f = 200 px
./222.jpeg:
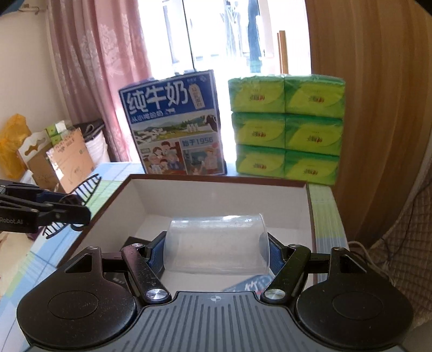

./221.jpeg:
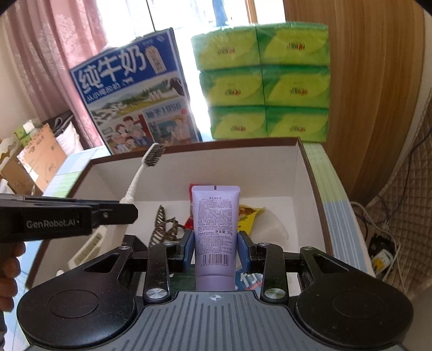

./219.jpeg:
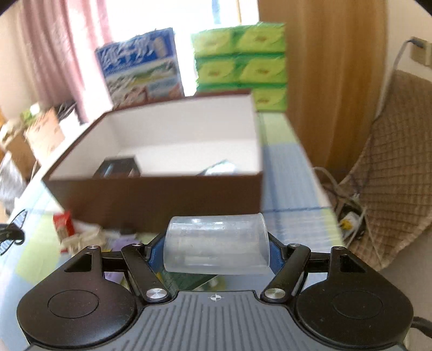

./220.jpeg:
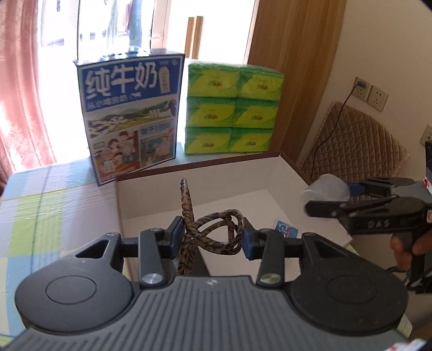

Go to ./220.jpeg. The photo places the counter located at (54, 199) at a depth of 358mm.
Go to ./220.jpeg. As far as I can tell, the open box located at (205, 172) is 370mm from the camera.
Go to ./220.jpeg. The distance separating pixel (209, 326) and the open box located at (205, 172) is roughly 332mm.
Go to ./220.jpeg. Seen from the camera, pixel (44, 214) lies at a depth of 323mm.
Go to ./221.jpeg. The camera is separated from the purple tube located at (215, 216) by 144mm.
